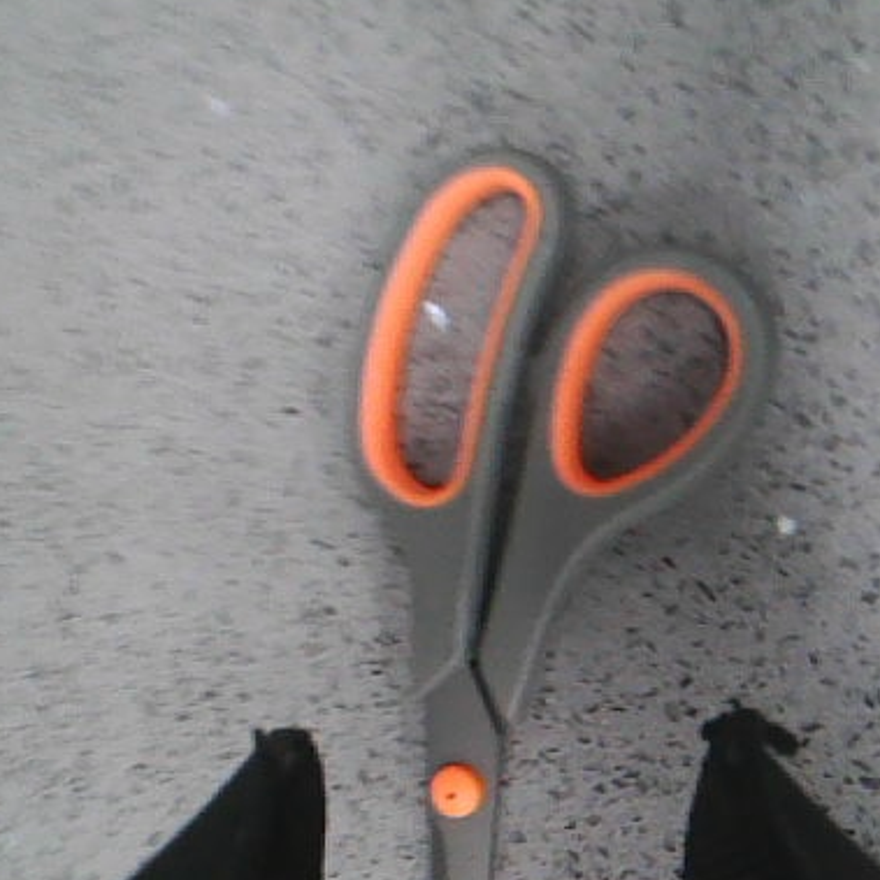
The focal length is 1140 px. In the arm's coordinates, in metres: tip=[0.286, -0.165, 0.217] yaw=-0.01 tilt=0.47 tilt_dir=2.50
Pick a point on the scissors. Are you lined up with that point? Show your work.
Scissors: at (495, 535)
Spot straight below the gripper: (703, 635)
Gap right in the image ≈ -0.039 m
Gap up in the image ≈ 0.016 m
Image right, in the arm's axes = (cos(yaw), sin(yaw)) = (cos(-0.01), sin(-0.01)) = (1.000, -0.010)
Image up, in the arm's axes = (-sin(yaw), cos(yaw)) = (0.010, 1.000)
Move = gap right × image right + gap up × image up = -0.039 × (1.000, -0.010) + 0.016 × (0.010, 1.000) = (-0.039, 0.016) m
Target = tip + move = (0.286, -0.165) + (-0.039, 0.016) = (0.247, -0.149) m
Distance to move = √((-0.039)² + 0.016²) = 0.042 m
Lined up (within 0.02 m)? 0.042 ≥ 0.02, so no
